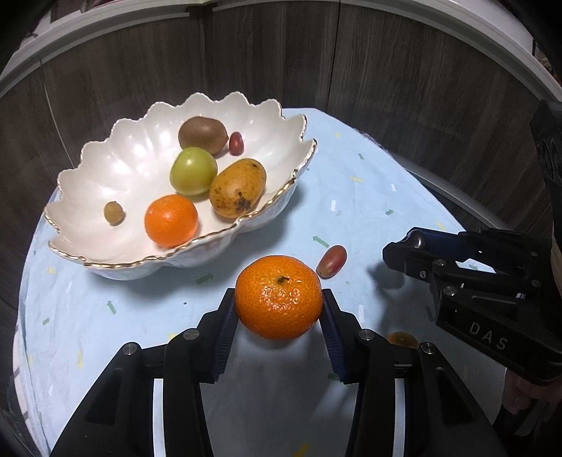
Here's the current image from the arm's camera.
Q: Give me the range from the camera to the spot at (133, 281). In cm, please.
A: 15.2 cm.
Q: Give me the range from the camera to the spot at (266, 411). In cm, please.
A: 10.3 cm.
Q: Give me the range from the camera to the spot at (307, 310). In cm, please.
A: 9.6 cm.
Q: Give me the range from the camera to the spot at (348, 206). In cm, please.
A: 21.2 cm.
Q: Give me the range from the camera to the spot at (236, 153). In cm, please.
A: 25.1 cm.
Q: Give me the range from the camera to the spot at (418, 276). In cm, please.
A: 11.0 cm.
